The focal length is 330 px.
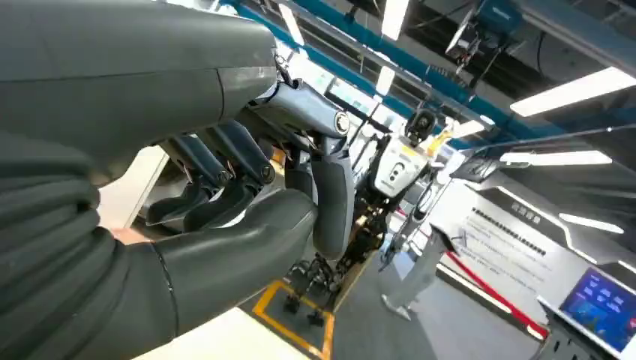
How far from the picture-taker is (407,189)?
195.8 centimetres

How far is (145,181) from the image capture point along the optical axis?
65.1cm

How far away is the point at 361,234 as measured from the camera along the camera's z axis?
7.241 feet
